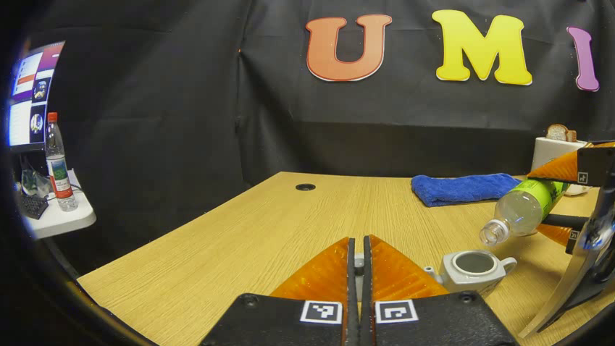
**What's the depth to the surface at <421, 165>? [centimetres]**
63.8 centimetres

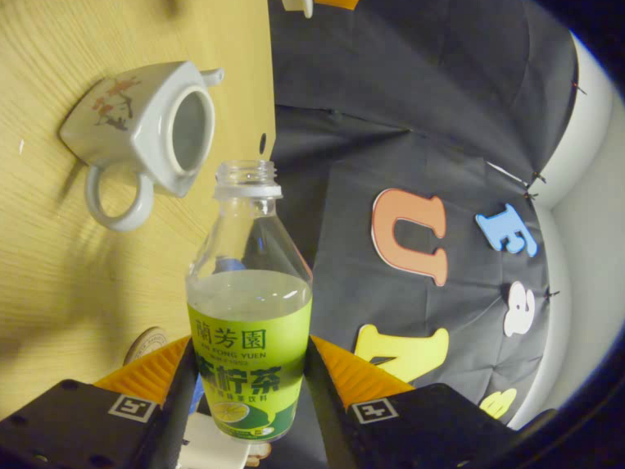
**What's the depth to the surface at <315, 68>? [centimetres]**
74.6 centimetres

